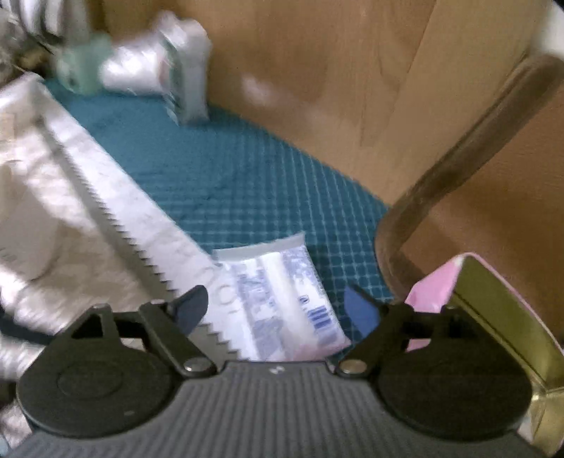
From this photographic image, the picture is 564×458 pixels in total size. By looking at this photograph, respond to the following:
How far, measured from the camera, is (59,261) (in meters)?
0.190

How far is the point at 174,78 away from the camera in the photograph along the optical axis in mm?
246

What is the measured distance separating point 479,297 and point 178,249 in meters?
0.271

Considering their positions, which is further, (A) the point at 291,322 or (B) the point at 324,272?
(B) the point at 324,272

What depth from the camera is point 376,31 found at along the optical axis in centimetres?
18.3

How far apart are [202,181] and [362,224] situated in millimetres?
170

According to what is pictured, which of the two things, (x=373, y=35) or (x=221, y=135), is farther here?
(x=221, y=135)

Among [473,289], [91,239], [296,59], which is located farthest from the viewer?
[296,59]

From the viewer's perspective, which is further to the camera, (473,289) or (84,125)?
(84,125)

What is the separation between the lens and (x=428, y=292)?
175 mm

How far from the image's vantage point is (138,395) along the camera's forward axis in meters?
0.042

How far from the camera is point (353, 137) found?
0.286 metres

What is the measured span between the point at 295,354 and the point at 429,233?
200 millimetres

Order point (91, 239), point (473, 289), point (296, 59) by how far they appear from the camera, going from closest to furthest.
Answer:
point (473, 289), point (91, 239), point (296, 59)

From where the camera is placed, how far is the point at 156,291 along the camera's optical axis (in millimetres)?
195

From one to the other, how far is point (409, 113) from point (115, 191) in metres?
0.315

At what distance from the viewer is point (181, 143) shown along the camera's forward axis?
0.283 m

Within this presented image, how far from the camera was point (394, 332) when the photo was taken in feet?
0.234

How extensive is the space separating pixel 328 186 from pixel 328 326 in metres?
0.156

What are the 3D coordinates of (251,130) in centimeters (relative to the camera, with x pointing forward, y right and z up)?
(31.5, -3.3, 13.0)

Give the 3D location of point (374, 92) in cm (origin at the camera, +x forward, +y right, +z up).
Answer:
(23.4, 10.2, 14.6)

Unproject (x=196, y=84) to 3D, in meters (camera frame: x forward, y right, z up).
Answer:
(0.262, -0.094, 0.173)

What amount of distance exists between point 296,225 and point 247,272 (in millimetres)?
72
